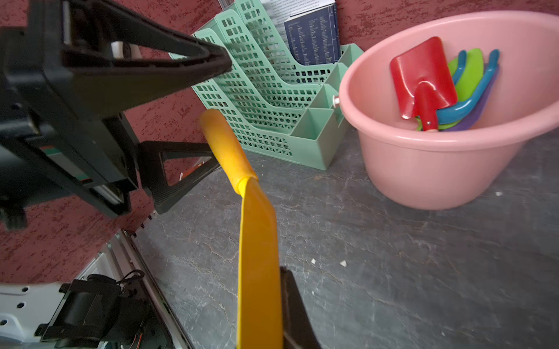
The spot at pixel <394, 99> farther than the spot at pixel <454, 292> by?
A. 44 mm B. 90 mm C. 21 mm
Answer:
B
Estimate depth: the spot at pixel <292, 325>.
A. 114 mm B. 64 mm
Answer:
B
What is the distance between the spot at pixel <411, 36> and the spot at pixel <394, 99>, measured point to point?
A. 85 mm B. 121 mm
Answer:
A
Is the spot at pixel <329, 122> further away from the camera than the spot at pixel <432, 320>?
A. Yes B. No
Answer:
A
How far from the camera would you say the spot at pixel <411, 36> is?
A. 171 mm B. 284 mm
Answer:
B
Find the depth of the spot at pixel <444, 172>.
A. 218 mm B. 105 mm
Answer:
A
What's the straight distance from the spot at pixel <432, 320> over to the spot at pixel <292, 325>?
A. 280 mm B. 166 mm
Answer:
A
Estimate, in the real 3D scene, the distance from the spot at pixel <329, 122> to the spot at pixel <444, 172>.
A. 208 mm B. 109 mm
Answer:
A
